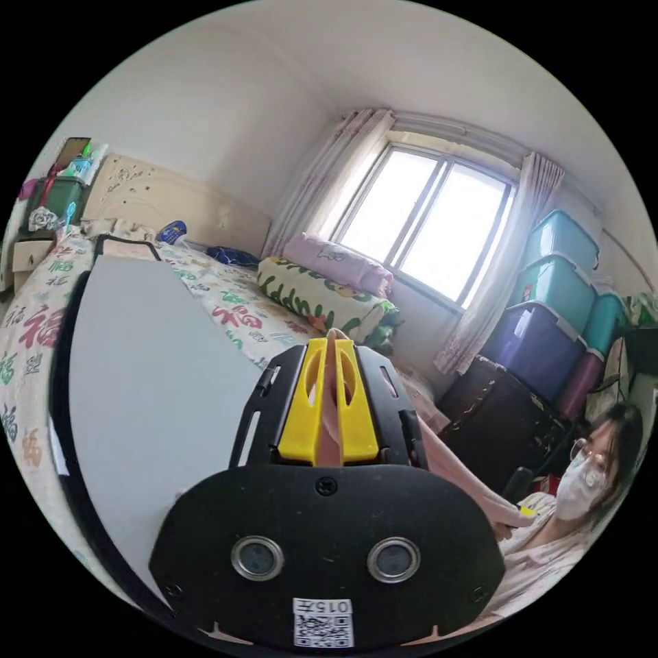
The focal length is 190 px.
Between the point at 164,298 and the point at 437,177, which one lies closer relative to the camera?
the point at 164,298

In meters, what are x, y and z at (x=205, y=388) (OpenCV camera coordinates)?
(-0.328, 0.135, 0.418)

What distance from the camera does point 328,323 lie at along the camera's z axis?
4.141 feet

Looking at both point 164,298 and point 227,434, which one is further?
point 164,298

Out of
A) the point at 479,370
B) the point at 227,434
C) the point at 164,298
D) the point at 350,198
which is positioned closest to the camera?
the point at 227,434

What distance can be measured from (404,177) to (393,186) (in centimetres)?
19.2

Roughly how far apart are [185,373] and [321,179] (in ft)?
8.23

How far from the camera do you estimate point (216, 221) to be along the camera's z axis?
6.311 feet

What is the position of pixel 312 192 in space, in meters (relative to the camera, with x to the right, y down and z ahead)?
(-0.249, -1.737, 1.958)

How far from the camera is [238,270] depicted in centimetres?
186.2

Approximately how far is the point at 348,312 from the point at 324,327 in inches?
7.91

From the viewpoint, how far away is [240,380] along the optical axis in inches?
20.43

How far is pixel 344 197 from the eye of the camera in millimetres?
2009

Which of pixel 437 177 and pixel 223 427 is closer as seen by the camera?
pixel 223 427

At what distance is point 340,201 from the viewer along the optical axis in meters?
2.02

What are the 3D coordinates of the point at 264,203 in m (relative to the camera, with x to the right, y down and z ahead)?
(-0.982, -1.902, 2.277)

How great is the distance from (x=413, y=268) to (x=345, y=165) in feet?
4.87

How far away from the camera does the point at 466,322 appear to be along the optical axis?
1.32m

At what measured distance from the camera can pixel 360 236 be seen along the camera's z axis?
7.117 feet

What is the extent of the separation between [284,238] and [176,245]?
4.235ft

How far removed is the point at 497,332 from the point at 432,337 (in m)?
0.64

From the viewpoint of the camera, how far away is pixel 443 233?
1.68 m

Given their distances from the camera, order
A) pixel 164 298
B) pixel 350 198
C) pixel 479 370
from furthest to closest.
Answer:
1. pixel 350 198
2. pixel 479 370
3. pixel 164 298
